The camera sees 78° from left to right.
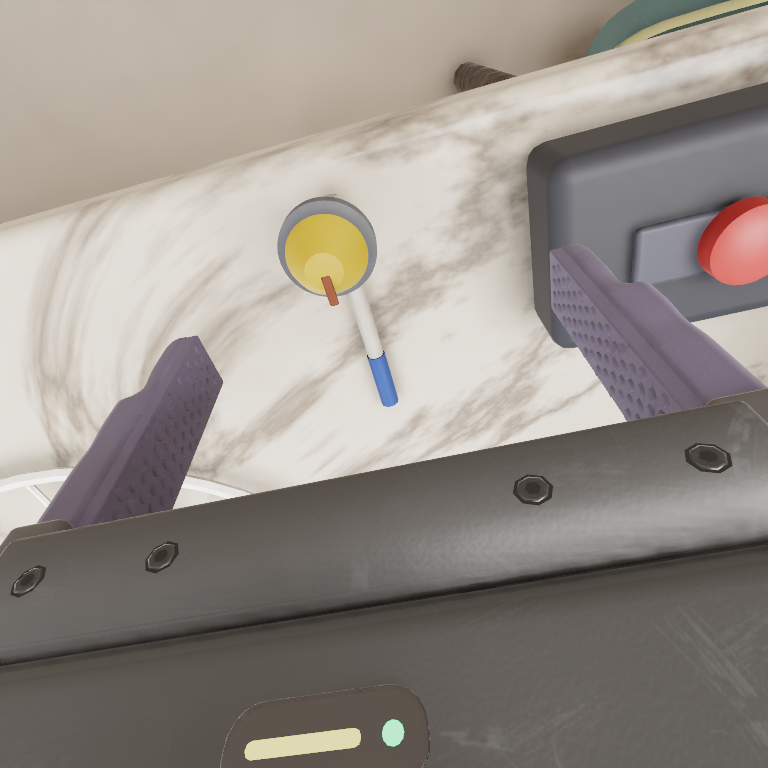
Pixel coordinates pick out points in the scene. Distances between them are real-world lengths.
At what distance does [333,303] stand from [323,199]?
4.4cm

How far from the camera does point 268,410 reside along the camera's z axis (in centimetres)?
33.5

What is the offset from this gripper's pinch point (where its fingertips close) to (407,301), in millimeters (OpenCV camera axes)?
(18, -30, 136)

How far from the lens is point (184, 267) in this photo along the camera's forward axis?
270mm

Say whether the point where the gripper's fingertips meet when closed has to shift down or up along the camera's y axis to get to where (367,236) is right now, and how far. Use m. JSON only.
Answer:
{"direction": "up", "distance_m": 0.044}

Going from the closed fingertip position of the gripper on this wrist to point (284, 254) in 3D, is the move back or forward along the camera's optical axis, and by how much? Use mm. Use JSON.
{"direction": "forward", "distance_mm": 58}

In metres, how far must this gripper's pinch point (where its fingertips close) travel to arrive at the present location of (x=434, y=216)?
0.131

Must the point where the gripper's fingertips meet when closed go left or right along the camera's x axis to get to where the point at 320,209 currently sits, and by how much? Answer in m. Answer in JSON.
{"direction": "left", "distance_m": 0.023}

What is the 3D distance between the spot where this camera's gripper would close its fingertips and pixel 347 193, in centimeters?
12.7

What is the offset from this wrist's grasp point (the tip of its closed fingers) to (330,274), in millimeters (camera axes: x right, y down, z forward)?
(-18, -24, 41)

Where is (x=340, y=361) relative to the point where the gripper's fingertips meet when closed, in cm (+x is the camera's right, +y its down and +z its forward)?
(-2.5, 0.5, 16.0)

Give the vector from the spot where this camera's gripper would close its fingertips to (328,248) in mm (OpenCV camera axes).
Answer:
(-19, -34, 37)

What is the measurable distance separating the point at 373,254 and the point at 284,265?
4.0 cm

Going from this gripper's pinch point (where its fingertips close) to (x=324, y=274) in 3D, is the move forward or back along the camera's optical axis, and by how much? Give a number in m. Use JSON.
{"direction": "forward", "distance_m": 0.040}

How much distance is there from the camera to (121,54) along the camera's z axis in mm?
826

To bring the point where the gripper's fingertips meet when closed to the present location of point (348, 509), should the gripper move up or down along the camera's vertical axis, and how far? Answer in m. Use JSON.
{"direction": "down", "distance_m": 0.037}

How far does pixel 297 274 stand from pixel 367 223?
37 millimetres

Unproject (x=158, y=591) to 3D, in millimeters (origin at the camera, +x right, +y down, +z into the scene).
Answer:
(-29, 27, 61)

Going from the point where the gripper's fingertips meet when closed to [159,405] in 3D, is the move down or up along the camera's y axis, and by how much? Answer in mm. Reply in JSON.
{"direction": "down", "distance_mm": 26}

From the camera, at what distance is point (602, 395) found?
0.337 meters
